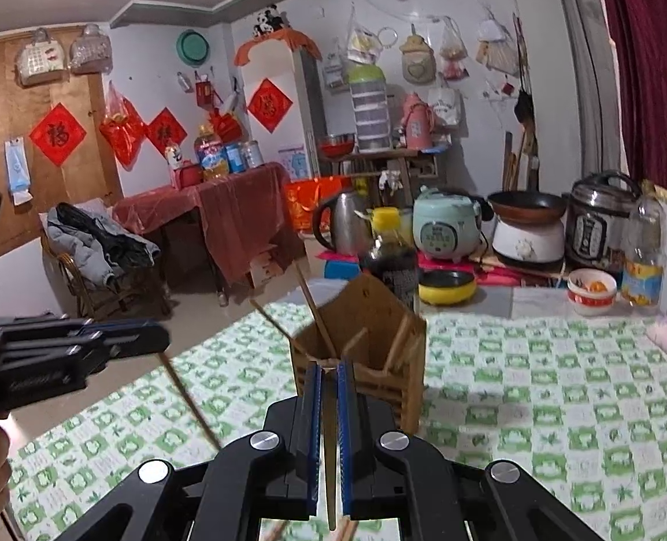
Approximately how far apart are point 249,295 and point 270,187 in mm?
721

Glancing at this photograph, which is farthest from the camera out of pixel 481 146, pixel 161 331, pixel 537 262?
pixel 481 146

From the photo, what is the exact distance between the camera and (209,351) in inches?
26.23

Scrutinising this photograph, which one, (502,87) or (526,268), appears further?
(502,87)

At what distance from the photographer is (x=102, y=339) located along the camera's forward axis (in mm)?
154

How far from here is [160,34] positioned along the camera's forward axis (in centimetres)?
227.2

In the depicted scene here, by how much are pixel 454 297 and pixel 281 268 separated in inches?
73.19

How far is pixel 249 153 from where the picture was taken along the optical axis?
2.17 meters

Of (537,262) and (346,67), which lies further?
(346,67)

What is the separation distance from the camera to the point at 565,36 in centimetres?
150.1

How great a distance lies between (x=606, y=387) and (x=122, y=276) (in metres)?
2.04

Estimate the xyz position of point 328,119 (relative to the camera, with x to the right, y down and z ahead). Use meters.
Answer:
(-0.038, -1.225, 2.697)

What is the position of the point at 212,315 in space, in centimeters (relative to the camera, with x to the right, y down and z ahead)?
(-72.6, 26.8, 203.9)

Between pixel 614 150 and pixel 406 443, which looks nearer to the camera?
pixel 406 443

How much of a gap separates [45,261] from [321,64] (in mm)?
2489

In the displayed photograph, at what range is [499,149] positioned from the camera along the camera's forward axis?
2.21 metres

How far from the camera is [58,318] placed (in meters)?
0.18

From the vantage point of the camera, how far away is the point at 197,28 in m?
2.58

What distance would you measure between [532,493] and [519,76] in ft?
8.44

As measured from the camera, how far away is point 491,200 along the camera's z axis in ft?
3.12

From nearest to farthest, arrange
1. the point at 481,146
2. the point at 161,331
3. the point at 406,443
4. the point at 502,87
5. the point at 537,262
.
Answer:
the point at 406,443 < the point at 161,331 < the point at 537,262 < the point at 502,87 < the point at 481,146

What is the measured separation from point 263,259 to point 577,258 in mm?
1907

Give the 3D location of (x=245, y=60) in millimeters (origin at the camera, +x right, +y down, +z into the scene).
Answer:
(-701, -1689, 2440)
